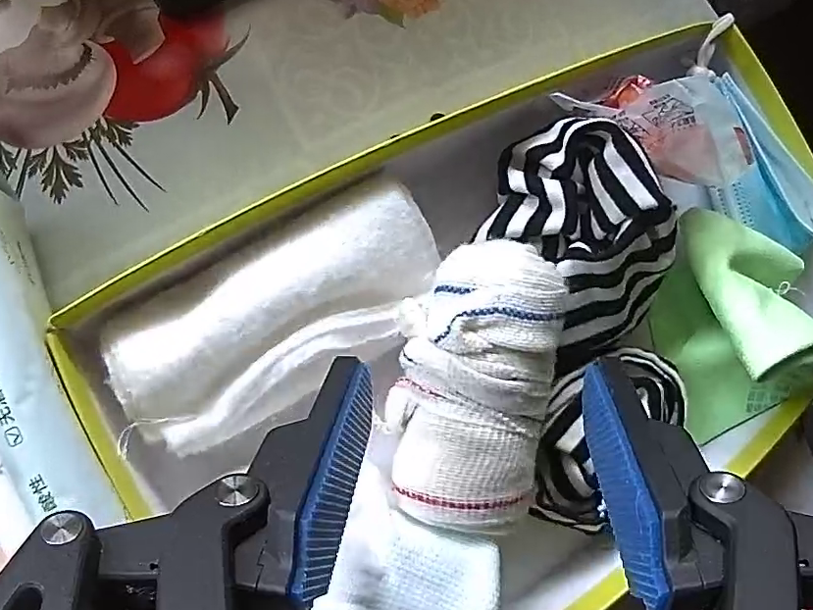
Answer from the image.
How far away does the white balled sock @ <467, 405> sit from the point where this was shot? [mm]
Approximately 148 mm.

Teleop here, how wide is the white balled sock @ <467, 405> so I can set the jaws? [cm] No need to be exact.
Approximately 4 cm.

